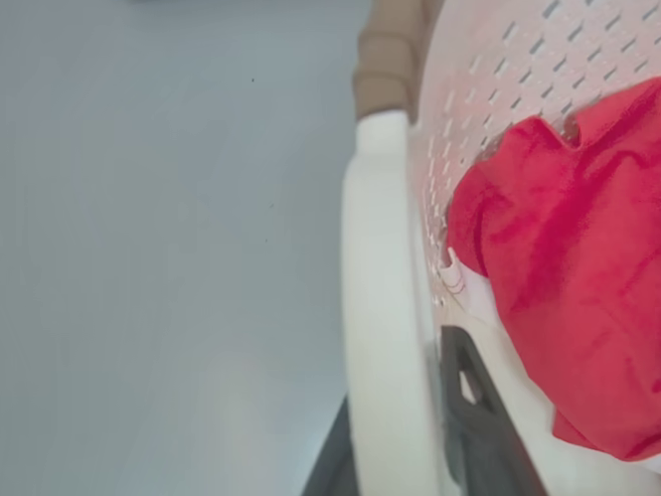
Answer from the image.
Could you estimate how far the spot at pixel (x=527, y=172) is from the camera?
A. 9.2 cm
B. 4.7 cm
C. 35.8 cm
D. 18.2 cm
D
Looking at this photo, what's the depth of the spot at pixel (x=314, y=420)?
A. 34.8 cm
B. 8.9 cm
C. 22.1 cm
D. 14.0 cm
C
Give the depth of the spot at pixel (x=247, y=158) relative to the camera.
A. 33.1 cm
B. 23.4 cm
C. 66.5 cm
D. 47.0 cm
B
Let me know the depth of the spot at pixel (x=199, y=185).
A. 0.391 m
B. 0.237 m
B
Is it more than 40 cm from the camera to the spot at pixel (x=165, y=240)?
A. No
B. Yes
A
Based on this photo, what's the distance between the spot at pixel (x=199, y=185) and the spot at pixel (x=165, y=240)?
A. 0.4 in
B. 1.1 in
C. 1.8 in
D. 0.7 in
B
